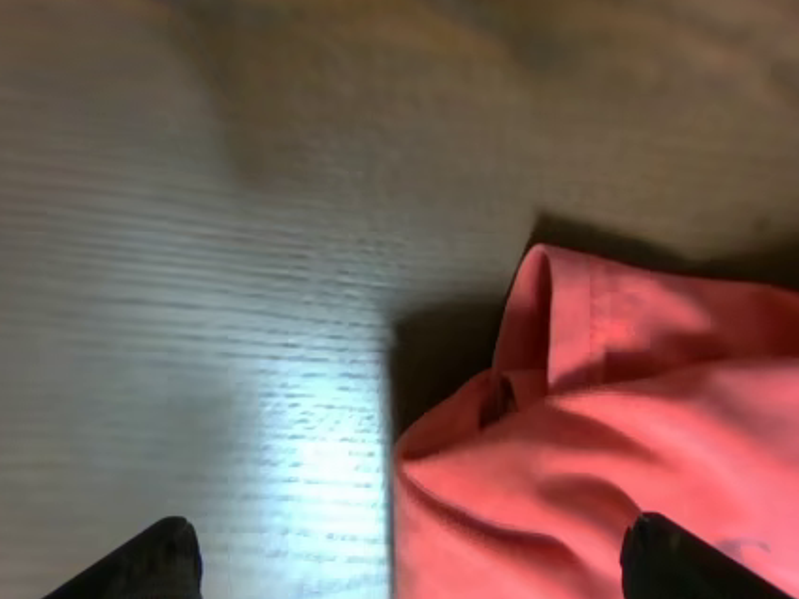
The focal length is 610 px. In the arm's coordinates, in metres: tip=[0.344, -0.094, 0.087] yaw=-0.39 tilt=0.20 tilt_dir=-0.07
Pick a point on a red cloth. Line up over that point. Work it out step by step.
Red cloth: at (782, 417)
Spot straight below the gripper: (347, 318)
Error right in the picture ≈ 0.113 m
Error up in the picture ≈ -0.016 m
Picture right, in the arm's axes = (cos(yaw), sin(yaw)) = (cos(-0.39), sin(-0.39)) = (0.925, -0.380)
Picture up, in the arm's axes = (-sin(yaw), cos(yaw)) = (0.380, 0.925)
Move = error right · picture right + error up · picture up = 0.113 · (0.925, -0.380) + (-0.016) · (0.380, 0.925) = (0.098, -0.058) m
Goal = tip + move = (0.344, -0.094) + (0.098, -0.058) = (0.442, -0.152) m
Distance to move = √(0.098² + (-0.058)²) = 0.114 m
Already lined up (within 0.02 m)? 0.114 ≥ 0.02, so no
